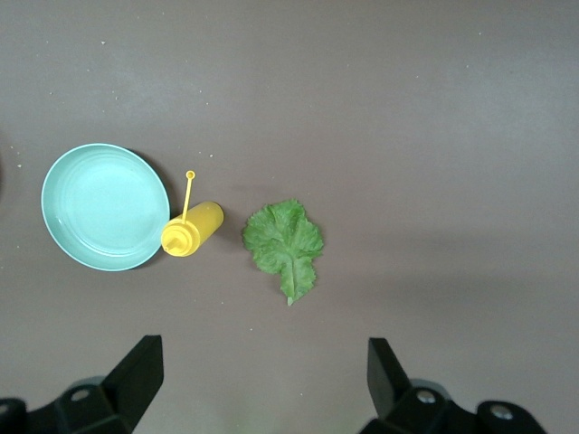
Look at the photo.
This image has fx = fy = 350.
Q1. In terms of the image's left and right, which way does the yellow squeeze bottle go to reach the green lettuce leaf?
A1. right

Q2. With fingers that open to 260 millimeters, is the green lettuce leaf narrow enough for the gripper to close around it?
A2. yes

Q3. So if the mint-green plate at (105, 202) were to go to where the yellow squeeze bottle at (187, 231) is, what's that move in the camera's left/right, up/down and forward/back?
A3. 174 millimeters right, 39 millimeters down, 144 millimeters back

